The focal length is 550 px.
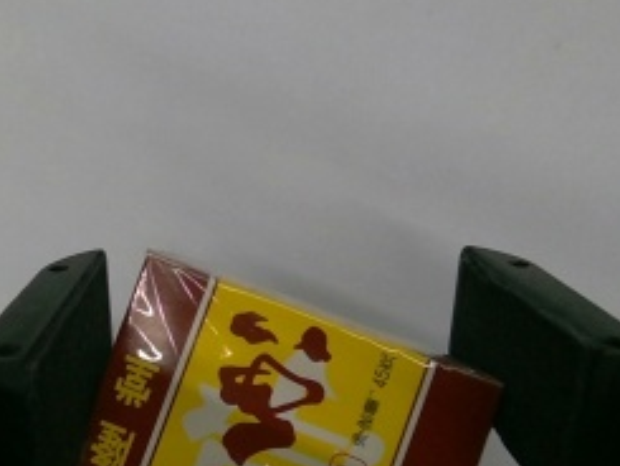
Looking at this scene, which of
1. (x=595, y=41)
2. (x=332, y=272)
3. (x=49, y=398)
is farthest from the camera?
(x=595, y=41)

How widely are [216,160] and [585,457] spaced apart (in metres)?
0.111

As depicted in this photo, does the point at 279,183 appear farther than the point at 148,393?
Yes

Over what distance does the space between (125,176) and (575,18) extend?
14.0cm

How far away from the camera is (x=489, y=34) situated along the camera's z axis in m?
0.171

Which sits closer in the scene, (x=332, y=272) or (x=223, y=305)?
(x=223, y=305)

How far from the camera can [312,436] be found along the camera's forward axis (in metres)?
0.079

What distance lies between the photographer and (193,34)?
0.165 m

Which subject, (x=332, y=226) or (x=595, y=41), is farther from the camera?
(x=595, y=41)

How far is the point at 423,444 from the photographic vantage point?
0.263 feet

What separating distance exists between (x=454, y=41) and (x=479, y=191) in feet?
0.156

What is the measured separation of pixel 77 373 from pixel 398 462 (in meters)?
0.047

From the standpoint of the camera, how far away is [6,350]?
0.062m

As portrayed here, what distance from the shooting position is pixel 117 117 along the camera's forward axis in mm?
155

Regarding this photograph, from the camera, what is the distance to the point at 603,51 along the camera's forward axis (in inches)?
6.74

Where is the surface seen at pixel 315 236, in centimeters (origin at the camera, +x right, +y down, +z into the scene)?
(0.1, 0.1, 14.8)

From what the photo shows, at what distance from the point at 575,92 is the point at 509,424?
11.5cm

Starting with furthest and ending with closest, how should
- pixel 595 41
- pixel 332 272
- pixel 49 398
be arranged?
pixel 595 41
pixel 332 272
pixel 49 398

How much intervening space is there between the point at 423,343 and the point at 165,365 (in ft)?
0.261

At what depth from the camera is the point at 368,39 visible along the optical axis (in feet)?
0.552

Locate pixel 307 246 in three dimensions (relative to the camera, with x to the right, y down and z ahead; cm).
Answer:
(-0.1, 0.4, 14.7)

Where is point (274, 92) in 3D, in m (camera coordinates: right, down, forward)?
(-0.011, -0.041, 0.161)

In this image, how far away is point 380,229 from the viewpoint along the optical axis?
0.491ft
